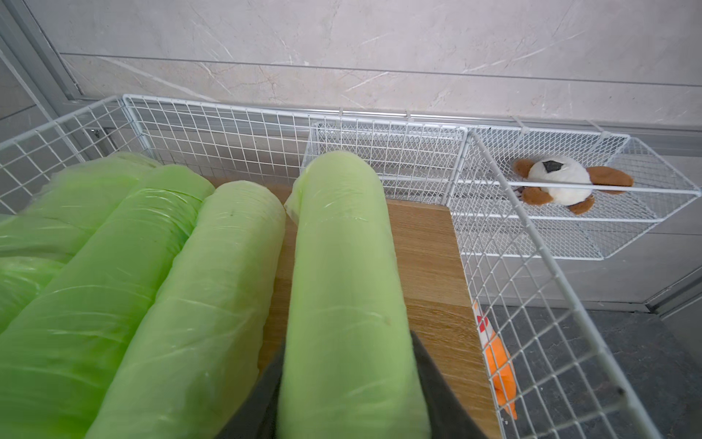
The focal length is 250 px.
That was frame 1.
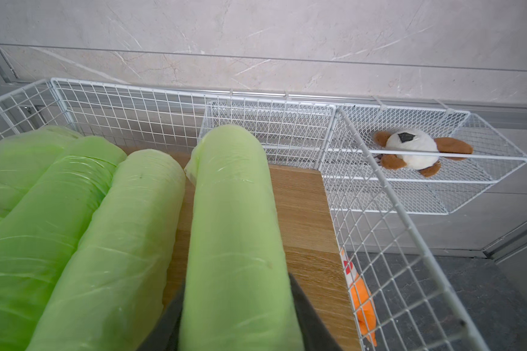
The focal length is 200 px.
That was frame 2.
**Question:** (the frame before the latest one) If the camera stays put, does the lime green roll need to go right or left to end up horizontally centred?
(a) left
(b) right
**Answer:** (b)

